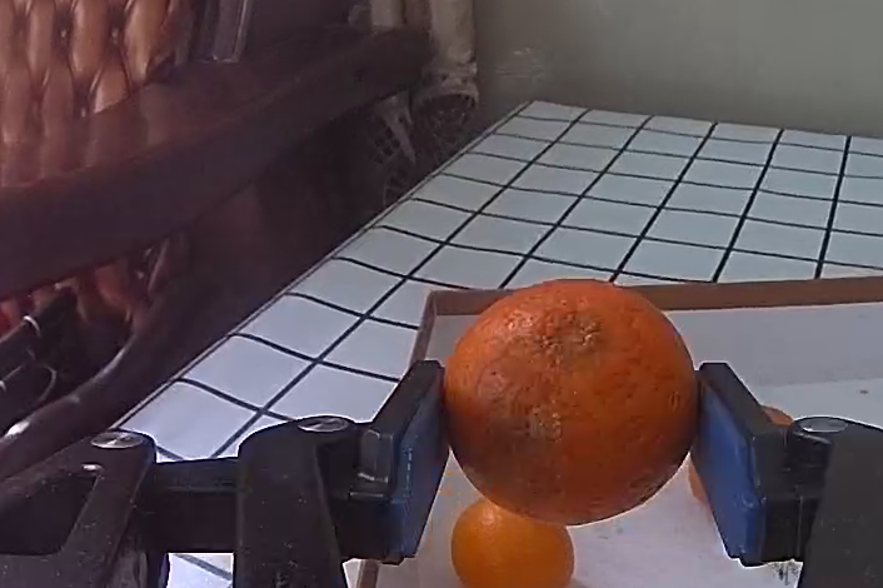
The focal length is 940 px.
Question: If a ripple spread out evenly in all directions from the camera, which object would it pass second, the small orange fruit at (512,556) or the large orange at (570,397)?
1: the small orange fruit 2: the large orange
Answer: 1

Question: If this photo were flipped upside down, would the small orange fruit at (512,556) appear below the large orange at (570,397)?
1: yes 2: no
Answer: 2

